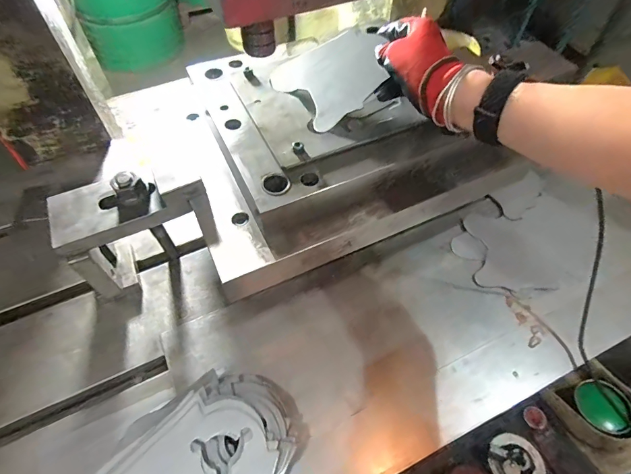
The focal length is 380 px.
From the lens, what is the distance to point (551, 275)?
0.547m

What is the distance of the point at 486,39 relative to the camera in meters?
0.738

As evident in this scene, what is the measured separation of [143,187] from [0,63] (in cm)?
32.6

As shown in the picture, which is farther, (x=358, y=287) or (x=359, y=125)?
(x=358, y=287)

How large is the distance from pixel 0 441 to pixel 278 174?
1.344 feet

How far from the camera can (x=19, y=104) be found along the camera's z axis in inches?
23.52

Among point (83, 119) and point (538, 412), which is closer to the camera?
point (538, 412)

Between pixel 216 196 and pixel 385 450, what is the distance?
1.180ft

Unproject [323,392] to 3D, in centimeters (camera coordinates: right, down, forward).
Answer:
(1.1, 19.6, 47.7)

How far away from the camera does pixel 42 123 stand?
0.634 metres

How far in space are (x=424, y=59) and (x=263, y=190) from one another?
8.14 inches

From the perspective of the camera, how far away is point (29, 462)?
407mm

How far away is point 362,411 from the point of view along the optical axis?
1.525 ft

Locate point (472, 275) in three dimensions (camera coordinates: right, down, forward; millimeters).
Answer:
(233, 56, 561)

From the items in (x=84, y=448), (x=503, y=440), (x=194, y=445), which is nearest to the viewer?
(x=194, y=445)

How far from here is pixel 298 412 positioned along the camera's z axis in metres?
0.462

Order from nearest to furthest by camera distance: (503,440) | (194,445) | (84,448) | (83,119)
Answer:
1. (194,445)
2. (84,448)
3. (503,440)
4. (83,119)

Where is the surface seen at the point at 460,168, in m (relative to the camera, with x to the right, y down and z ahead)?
(0.175, -0.083, 0.459)

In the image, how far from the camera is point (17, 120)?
0.615m

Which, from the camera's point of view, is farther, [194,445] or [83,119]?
[83,119]

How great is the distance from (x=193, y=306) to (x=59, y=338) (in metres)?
0.176

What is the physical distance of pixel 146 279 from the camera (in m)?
0.558

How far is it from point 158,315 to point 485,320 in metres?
0.454
